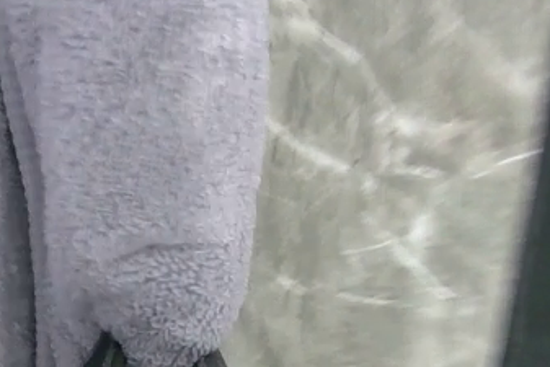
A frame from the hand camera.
How far from the tips of my gripper is the grey towel @ (134, 57)?
=> It measures 6.5 centimeters.
